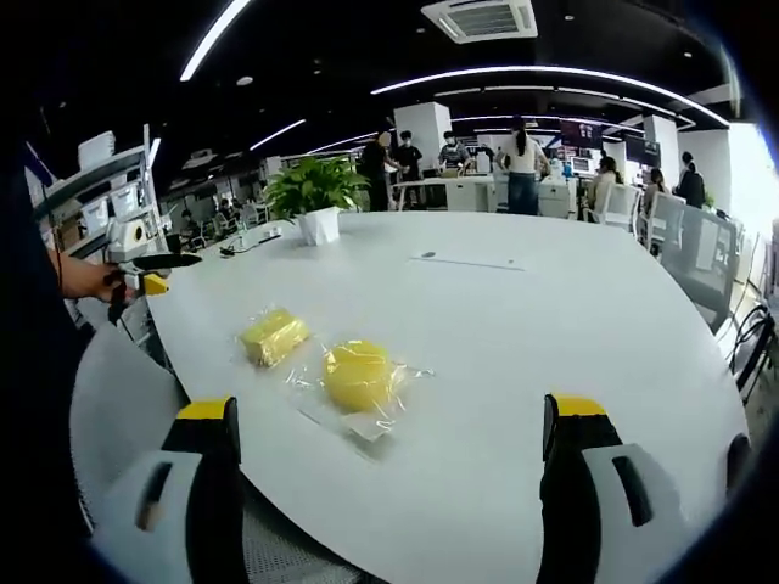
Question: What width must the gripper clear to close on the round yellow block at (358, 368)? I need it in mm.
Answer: 73 millimeters

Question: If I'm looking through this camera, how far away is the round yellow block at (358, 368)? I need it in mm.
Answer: 266 millimeters

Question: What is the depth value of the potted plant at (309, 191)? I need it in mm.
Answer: 747 millimeters

